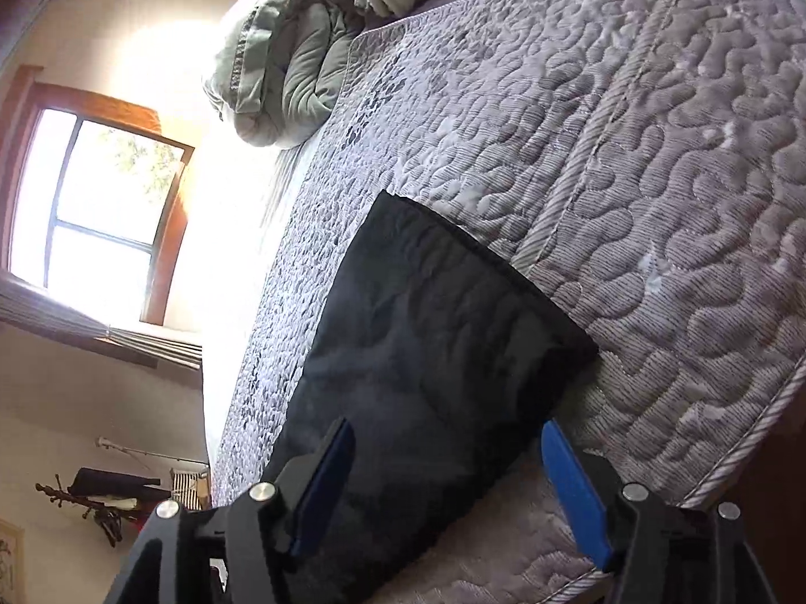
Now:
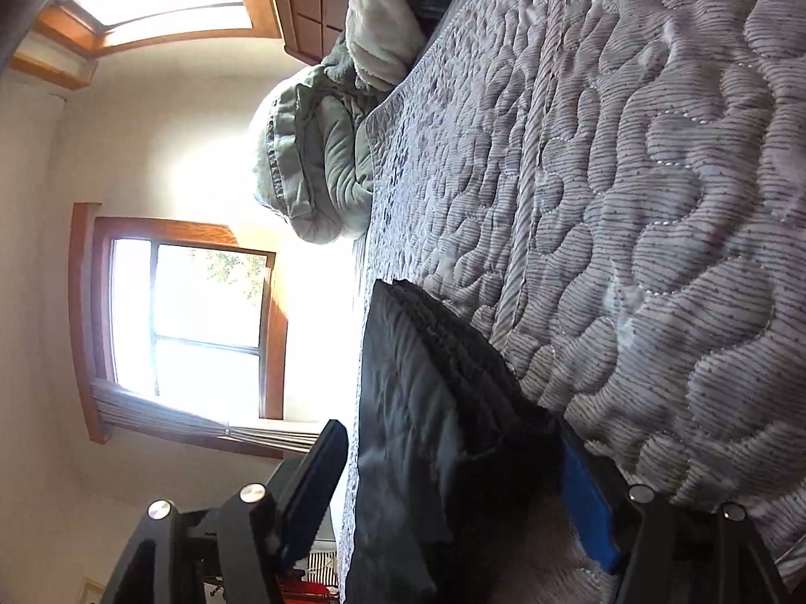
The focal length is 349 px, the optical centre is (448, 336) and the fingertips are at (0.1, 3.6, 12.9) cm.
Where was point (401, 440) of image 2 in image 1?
[441, 337]
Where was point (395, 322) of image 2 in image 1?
[421, 234]
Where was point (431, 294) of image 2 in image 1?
[445, 217]
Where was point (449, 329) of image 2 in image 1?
[485, 250]
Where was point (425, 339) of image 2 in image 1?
[479, 254]
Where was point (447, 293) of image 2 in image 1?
[466, 220]
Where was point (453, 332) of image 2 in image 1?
[490, 253]
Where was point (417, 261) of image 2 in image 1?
[422, 184]
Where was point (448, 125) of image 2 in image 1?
[483, 79]
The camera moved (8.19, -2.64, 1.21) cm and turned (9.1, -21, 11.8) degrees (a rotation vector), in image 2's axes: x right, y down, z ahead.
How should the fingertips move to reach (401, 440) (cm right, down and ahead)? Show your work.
Same point in image 1: (441, 337)
Lens distortion: small
With the camera's turn undone = (441, 337) rotated by (-9.1, 21, -11.8) degrees = (581, 383)
Disparity in x = 581 - 401 = 180 px
Pixels from centre = 581 - 448 = 133 px
Depth = (focal length * move right - pixels from centre * move ahead) / disparity = (349 * 8.19 - 133 * 1.21) / 180 = (2858.31 - 160.93) / 180 = 2697.38 / 180 = 15.0 cm
Right of the camera ~ -2.1 cm
Down from the camera ~ 4.7 cm
Offset = (right, down, depth) - fingertips = (-2.1, 4.7, 15.0) - (0.1, 3.6, 12.9) = (-2.2, 1.1, 2.1) cm
Between the fingers? no
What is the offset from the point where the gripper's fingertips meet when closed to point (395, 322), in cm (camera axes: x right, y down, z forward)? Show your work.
Same point in image 1: (421, 234)
Lens distortion: small
With the camera's turn undone = (421, 234) rotated by (-9.1, 21, -11.8) degrees = (535, 284)
Disparity in x = 535 - 395 = 140 px
Pixels from centre = 535 - 448 = 87 px
Depth = (focal length * move right - pixels from centre * move ahead) / disparity = (349 * 8.19 - 87 * 1.21) / 140 = (2858.31 - 105.27) / 140 = 2753.04 / 140 = 19.7 cm
Right of the camera = (x - centre x) * depth / focal length = (395 - 448) * 19.7 / 349 = -3.0 cm
Down from the camera = (y - centre y) * depth / focal length = (322 - 336) * 19.7 / 349 = -0.8 cm
Offset = (right, down, depth) - fingertips = (-3.0, -0.8, 19.7) - (0.1, 3.6, 12.9) = (-3.1, -4.4, 6.8) cm
Between the fingers? no
